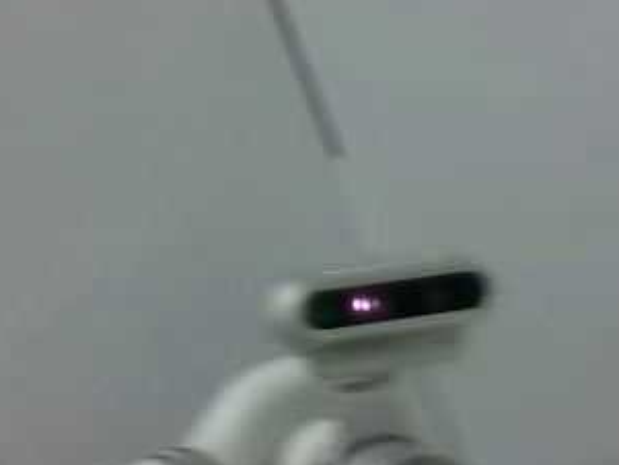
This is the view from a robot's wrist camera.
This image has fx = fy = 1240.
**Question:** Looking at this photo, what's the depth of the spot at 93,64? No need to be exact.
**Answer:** 778 mm

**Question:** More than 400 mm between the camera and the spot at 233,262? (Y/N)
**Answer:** Y

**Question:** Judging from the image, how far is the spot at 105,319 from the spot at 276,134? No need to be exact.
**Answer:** 156 mm

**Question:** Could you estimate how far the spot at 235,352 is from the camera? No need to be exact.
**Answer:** 772 mm

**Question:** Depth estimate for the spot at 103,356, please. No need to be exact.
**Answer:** 768 mm

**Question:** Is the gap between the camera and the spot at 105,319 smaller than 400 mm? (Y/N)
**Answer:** N

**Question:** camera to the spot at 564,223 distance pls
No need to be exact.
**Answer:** 788 mm

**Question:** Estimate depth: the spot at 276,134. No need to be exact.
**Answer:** 783 mm

